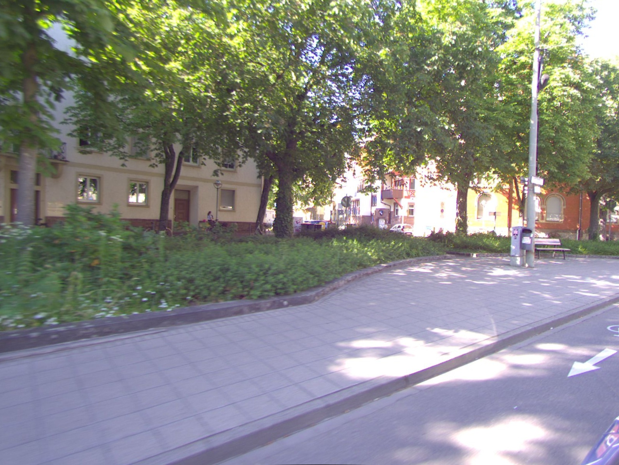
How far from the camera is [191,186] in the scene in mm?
28423

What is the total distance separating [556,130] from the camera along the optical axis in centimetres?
1604

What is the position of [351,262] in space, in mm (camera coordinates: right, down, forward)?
(967, 661, 8895)

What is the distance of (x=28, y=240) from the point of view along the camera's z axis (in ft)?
18.4

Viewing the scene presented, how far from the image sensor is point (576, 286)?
356 inches

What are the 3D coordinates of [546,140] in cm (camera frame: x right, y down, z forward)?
(1033, -387, 1637)

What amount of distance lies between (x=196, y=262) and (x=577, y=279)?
32.4ft

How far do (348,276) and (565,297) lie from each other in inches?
173

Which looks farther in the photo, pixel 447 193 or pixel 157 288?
pixel 447 193

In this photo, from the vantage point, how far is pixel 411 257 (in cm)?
1206

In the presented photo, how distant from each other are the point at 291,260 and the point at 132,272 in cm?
258

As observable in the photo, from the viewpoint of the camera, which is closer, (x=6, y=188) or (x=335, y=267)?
(x=335, y=267)

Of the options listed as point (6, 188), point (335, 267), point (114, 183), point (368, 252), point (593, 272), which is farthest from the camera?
point (114, 183)

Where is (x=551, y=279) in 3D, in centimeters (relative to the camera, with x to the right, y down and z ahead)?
(627, 118, 980)

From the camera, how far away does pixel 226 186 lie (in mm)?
30000

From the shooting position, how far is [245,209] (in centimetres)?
3110

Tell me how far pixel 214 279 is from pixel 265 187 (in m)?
22.1

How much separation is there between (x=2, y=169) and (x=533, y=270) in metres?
23.9

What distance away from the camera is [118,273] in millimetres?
5782

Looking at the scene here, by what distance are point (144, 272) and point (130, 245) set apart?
2.93 ft

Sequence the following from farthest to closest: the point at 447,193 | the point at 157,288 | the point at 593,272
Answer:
the point at 447,193, the point at 593,272, the point at 157,288

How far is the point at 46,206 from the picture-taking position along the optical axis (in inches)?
842

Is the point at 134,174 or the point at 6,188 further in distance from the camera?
the point at 134,174
